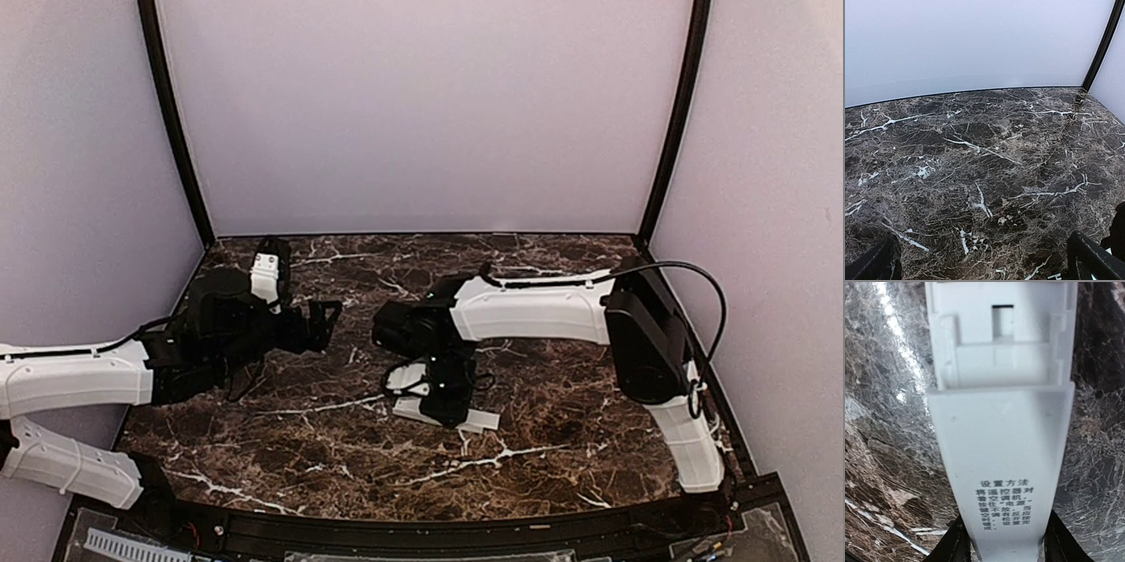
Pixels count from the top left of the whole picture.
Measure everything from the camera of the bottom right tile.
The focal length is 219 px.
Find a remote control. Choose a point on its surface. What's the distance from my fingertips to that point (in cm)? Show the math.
Where the fingertips would meet: at (1007, 520), depth ≈ 9.4 cm
Remote control: at (999, 447), depth ≈ 4.4 cm
Ahead = object depth - fingertip depth = 4.4 - 9.4 = -5.0 cm
Right of the fingertips ≈ -0.2 cm
Down from the fingertips ≈ -4.4 cm
Distance = √(ahead² + right² + down²) = √((-5.0)² + (-0.2)² + (-4.4)²) = 6.7 cm
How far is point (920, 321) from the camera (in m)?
0.058
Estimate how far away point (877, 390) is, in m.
0.068
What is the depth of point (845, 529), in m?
0.120
